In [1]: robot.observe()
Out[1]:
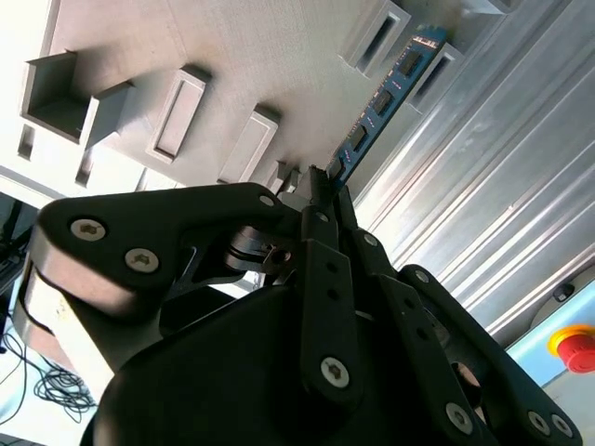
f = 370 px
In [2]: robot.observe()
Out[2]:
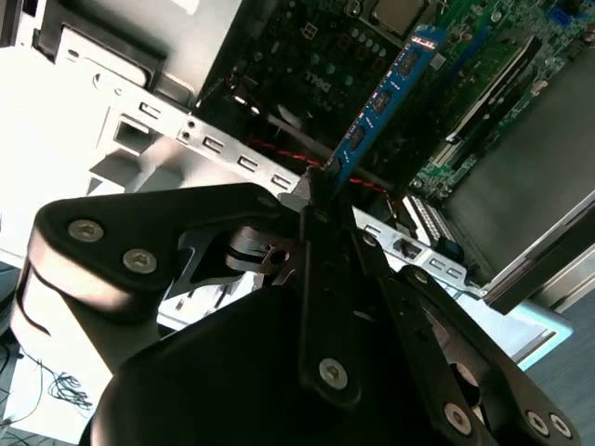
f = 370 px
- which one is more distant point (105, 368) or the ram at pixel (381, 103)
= ram at pixel (381, 103)
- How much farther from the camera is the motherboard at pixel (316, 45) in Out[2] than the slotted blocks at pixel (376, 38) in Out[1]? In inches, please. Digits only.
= 5.1
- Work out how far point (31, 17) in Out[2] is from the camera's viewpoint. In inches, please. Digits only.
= 7.1
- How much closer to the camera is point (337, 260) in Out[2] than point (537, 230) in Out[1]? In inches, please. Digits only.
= 6.8
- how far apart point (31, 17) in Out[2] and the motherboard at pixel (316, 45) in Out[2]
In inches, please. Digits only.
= 8.3
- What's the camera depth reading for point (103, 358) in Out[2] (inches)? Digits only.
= 2.6
